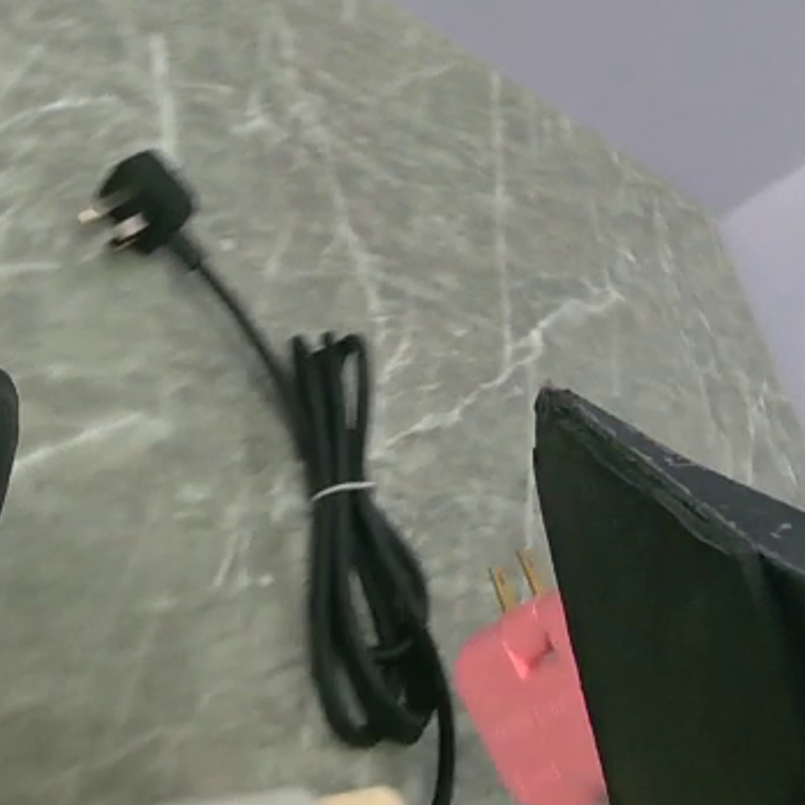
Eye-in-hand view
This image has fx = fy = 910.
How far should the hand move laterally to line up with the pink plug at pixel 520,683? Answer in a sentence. The sideways correction needed to align the end effector with the pink plug at pixel 520,683 is 6.9 centimeters right.
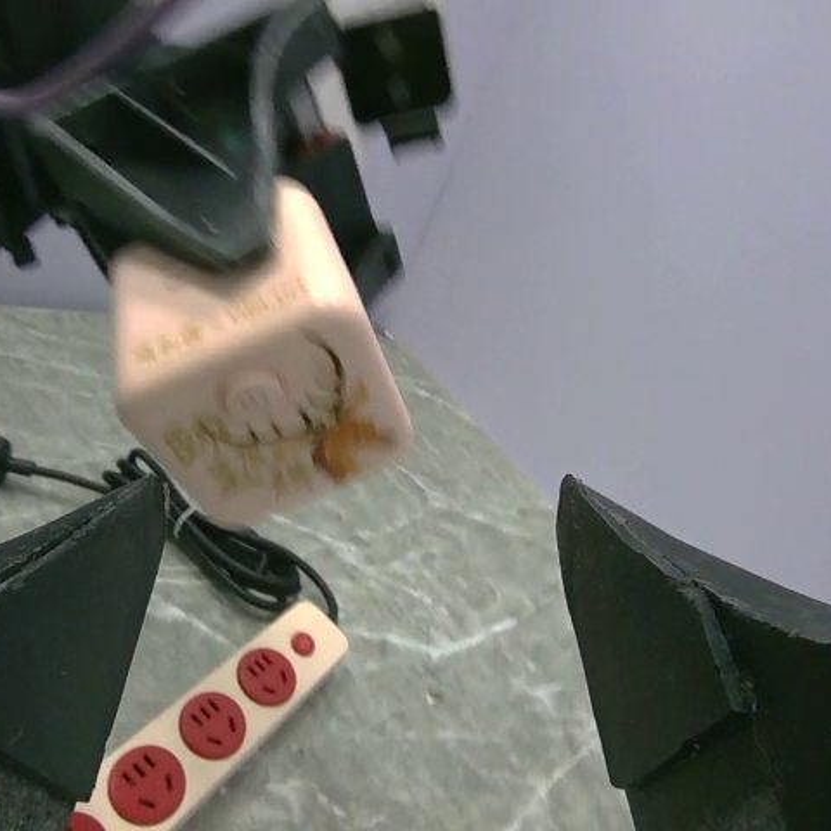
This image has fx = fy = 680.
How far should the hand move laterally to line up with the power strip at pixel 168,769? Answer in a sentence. The sideways correction needed to align the end effector with the power strip at pixel 168,769 is 9.9 centimeters left.
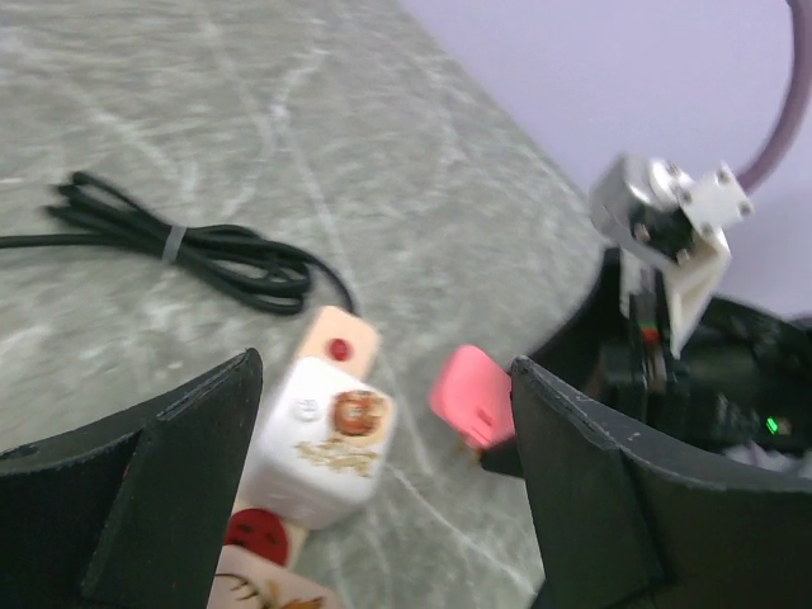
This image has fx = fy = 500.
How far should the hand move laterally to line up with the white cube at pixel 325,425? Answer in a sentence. The sideways correction needed to align the end effector with the white cube at pixel 325,425 is 2.9 centimeters left.
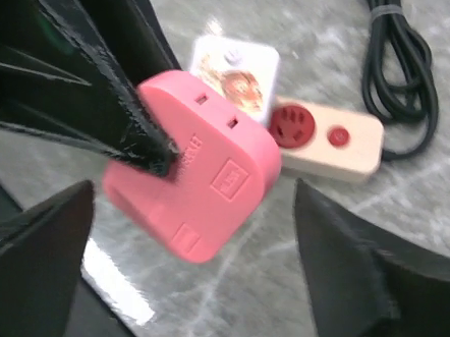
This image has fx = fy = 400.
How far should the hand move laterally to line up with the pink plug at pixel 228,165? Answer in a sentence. The sideways correction needed to align the end effector with the pink plug at pixel 228,165 is 1.3 centimeters right.
